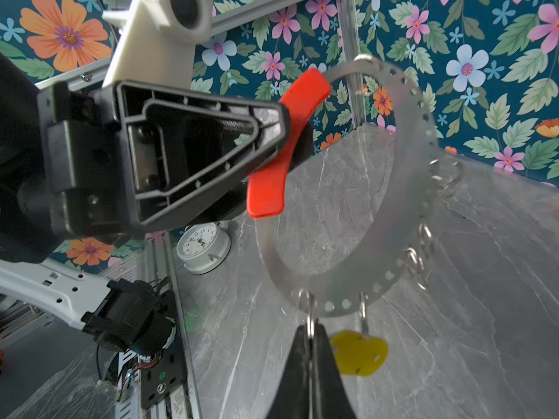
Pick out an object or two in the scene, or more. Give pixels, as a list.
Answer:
- split rings [425, 236]
- yellow tag [357, 353]
- keyring [415, 163]

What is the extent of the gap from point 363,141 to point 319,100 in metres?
0.653

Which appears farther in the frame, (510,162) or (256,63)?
(256,63)

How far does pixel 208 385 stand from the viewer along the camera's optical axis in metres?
0.401

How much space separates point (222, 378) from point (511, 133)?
0.697 metres

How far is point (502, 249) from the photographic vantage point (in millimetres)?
355

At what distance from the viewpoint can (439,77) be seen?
0.506 metres

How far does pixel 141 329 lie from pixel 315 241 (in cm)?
33.9

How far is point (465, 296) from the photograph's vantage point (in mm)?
334

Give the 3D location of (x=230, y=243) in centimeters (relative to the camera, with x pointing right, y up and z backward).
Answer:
(-11.6, -7.7, -60.3)

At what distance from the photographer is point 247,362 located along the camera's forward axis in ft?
1.311

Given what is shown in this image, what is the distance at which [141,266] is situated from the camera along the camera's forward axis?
673 mm

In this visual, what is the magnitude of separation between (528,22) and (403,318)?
0.504 m

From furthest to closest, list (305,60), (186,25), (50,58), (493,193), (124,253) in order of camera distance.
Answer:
(124,253) → (305,60) → (50,58) → (493,193) → (186,25)

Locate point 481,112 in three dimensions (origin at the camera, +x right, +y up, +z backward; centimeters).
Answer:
(44.4, 20.0, -46.0)

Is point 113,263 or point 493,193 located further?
point 113,263

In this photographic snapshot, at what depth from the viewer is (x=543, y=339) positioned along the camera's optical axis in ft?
0.881

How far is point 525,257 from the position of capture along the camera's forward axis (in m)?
0.335
